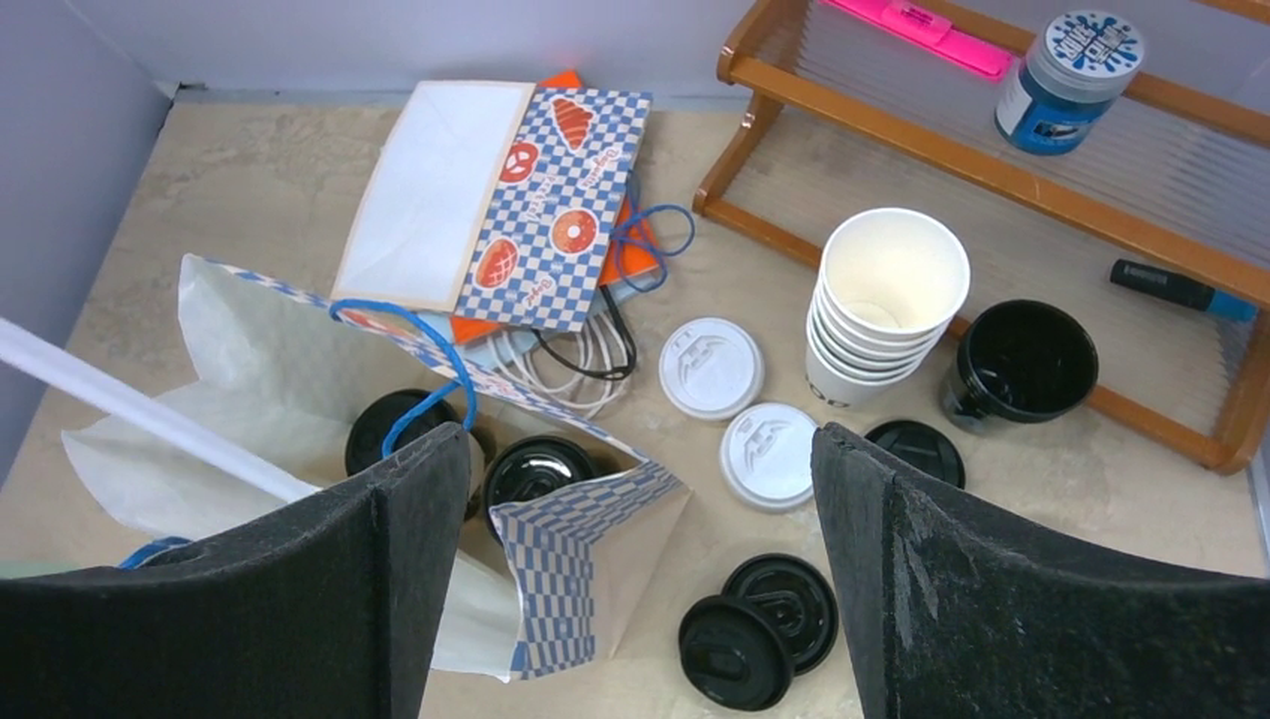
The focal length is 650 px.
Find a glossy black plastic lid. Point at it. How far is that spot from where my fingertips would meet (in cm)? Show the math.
Where the fingertips would meet: pixel (640, 436), depth ≈ 15.0 cm
Glossy black plastic lid: pixel (906, 438), depth ≈ 52.6 cm
Forward = object depth - fingertip depth = 52.6 - 15.0 = 37.6 cm
Right of the fingertips ≈ 21.2 cm
Down from the fingertips ≈ 4.0 cm
Straight-line distance = sqrt(forward^2 + right^2 + down^2) = sqrt(37.6^2 + 21.2^2 + 4.0^2) = 43.3 cm
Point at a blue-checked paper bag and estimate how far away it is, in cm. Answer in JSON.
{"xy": [297, 367], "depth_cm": 41.9}
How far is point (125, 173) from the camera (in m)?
0.763
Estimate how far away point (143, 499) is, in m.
0.335
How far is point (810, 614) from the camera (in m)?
0.477
